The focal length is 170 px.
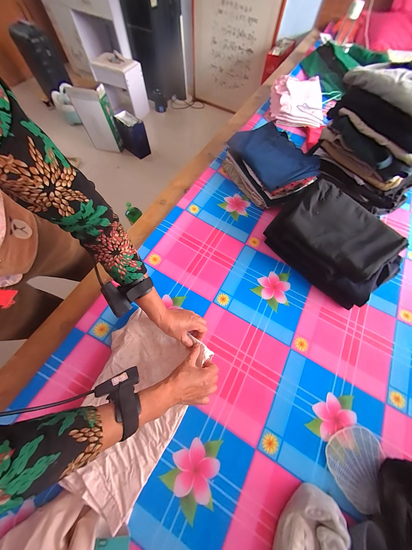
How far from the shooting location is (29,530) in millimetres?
304

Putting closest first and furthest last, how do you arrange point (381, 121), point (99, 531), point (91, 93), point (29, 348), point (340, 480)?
point (99, 531) → point (340, 480) → point (29, 348) → point (381, 121) → point (91, 93)

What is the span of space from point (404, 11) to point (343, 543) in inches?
97.66

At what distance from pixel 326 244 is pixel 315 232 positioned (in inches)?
1.73

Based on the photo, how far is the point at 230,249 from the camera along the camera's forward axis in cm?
58.7

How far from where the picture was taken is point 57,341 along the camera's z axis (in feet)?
1.461

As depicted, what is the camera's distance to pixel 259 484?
367 mm

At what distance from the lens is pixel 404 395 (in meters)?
0.438

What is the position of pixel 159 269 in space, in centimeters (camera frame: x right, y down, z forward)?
(-14.6, -1.6, 54.1)

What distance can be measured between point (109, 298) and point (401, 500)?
688 mm

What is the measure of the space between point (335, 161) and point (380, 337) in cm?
59.1

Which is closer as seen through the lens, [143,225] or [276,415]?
[276,415]

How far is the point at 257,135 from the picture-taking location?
2.165 feet

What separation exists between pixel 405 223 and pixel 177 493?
108.5 centimetres

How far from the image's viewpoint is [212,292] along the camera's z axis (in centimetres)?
52.4

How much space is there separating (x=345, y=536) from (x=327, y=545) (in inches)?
1.47

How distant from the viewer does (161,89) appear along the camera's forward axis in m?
1.889

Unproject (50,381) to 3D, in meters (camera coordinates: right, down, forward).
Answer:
(-0.360, 0.246, 0.401)

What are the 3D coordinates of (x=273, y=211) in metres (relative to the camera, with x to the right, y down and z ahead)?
(0.249, -0.234, 0.643)

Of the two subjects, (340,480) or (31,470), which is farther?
(340,480)

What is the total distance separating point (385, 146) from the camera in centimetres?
50.2

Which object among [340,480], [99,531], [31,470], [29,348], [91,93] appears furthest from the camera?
[91,93]
